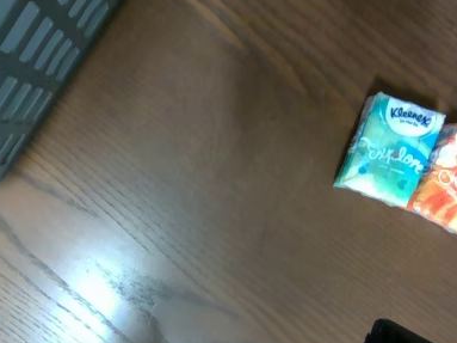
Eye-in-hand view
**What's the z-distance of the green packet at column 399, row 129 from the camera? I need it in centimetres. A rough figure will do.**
around 28 centimetres

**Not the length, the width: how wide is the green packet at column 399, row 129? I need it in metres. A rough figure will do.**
around 0.05 metres

